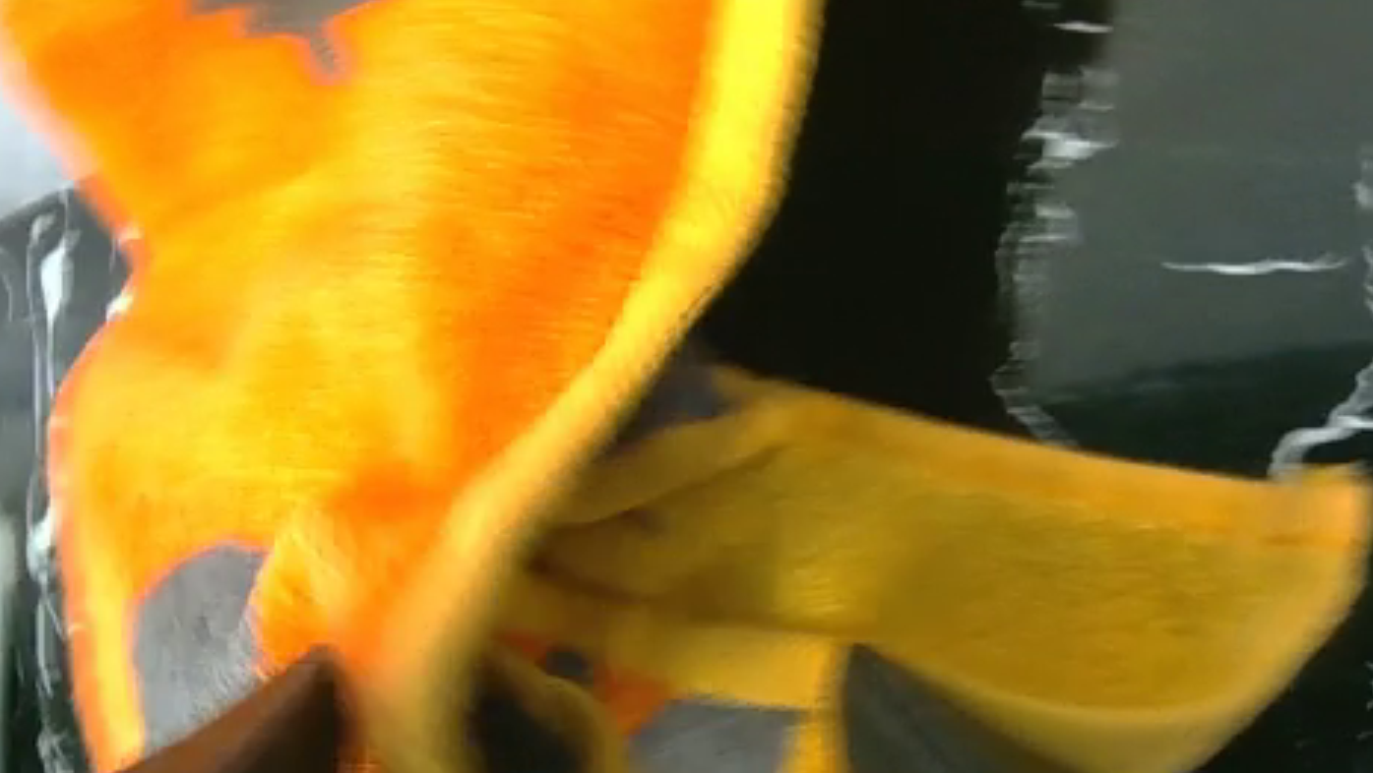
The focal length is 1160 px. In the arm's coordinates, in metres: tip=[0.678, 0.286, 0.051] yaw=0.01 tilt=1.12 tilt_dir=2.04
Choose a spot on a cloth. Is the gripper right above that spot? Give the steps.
Cloth: pixel (426, 84)
Spot straight below the gripper: (591, 673)
Offset right in the image ≈ -0.002 m
Offset up in the image ≈ 0.070 m
Image right, in the arm's axes = (cos(yaw), sin(yaw)) = (cos(0.01), sin(0.01)) = (1.000, 0.010)
Image up, in the arm's axes = (-sin(yaw), cos(yaw)) = (-0.010, 1.000)
Move = offset right · image right + offset up · image up = -0.002 · (1.000, 0.010) + 0.070 · (-0.010, 1.000) = (-0.003, 0.070) m
Target = tip + move = (0.678, 0.286) + (-0.003, 0.070) = (0.675, 0.356) m
Length of the move = √((-0.003)² + 0.070²) = 0.070 m
Lined up (within 0.02 m)? 0.070 ≥ 0.02, so no
